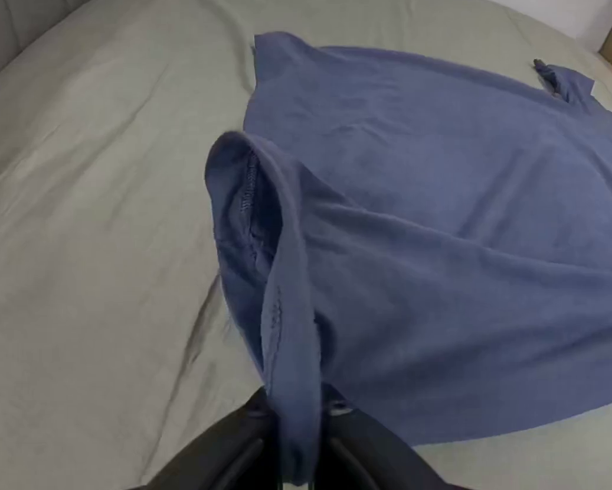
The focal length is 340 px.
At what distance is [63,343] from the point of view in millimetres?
151

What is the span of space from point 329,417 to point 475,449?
120 millimetres

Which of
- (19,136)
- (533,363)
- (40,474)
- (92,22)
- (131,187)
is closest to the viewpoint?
(40,474)

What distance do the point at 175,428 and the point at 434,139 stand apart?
0.28 metres

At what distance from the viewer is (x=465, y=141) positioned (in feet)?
0.90

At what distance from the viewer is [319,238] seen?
0.20 meters

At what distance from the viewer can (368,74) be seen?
314mm

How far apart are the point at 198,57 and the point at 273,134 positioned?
0.16 meters

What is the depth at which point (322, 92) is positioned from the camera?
28.7 centimetres

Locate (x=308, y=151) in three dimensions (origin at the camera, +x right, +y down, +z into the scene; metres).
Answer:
(0.002, -0.069, 0.242)

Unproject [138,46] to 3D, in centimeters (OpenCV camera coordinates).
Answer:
(-20.0, -24.1, 32.7)

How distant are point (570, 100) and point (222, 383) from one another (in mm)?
566

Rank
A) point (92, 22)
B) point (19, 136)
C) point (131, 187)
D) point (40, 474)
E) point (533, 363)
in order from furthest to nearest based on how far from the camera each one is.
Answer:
1. point (92, 22)
2. point (19, 136)
3. point (131, 187)
4. point (533, 363)
5. point (40, 474)

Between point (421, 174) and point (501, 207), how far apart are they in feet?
0.23

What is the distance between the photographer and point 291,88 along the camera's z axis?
284mm

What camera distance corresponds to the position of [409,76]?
326 mm

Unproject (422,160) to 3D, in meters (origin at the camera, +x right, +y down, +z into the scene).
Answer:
(0.092, -0.067, 0.252)

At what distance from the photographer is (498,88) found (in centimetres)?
35.1

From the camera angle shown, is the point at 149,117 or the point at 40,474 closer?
the point at 40,474

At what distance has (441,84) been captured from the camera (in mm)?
328

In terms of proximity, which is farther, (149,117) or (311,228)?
(149,117)

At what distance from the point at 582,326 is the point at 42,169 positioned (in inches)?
16.81

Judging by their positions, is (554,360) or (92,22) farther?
(92,22)
